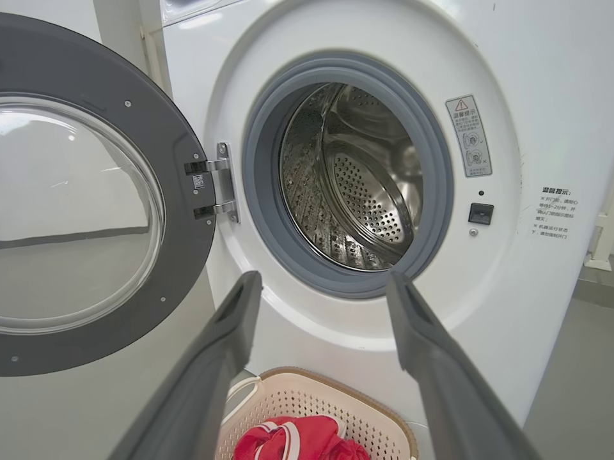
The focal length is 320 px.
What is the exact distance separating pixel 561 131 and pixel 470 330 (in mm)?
229

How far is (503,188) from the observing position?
0.321 m

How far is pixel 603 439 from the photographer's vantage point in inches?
20.69

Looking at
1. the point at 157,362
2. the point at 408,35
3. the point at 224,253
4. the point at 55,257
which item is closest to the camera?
the point at 408,35

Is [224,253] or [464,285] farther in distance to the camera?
[224,253]

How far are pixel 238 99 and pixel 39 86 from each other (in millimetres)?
247

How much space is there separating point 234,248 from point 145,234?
16.6 cm

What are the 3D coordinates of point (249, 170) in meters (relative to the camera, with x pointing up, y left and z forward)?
(0.098, 0.097, 0.534)

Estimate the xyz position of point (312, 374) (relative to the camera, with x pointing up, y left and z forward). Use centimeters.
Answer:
(-26.7, -0.8, 56.0)

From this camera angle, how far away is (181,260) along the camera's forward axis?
53.3 cm

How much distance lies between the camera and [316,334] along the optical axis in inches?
21.08

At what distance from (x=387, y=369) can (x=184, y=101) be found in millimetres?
551

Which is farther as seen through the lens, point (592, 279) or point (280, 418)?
point (592, 279)

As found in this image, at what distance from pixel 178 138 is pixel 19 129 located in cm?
18.7

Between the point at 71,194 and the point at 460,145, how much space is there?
480 millimetres

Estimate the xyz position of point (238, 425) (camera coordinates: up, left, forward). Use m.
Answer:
(-0.331, 0.117, 0.505)

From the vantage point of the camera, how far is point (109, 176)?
0.437 metres

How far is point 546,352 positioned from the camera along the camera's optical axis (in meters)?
0.321

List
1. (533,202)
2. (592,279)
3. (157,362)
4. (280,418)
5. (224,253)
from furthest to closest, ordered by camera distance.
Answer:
(592,279) > (157,362) > (224,253) > (280,418) > (533,202)

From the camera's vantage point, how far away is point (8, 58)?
362 millimetres

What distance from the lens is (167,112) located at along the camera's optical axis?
47.7 cm

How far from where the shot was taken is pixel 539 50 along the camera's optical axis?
0.861ft

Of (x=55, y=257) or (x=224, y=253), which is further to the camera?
(x=224, y=253)
